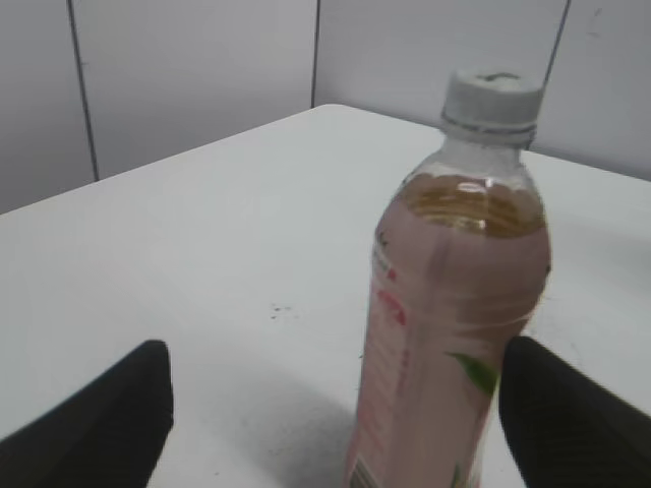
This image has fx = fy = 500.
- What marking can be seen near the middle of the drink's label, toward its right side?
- a green leaf shape
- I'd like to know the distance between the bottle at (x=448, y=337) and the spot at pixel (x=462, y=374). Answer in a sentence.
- The segment joining the bottle at (x=448, y=337) and the spot at pixel (x=462, y=374) has a length of 1.5 centimetres.
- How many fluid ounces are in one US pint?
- There are 16 US fluid ounces in one US pint.
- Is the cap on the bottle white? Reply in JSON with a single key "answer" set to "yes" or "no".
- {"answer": "yes"}
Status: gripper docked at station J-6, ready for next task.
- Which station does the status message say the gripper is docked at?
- The gripper is docked at station J-6.
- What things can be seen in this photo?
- A capped drink bottle with a pinkish label, a white surface, pale panels behind it, and two dark gripper fingers.
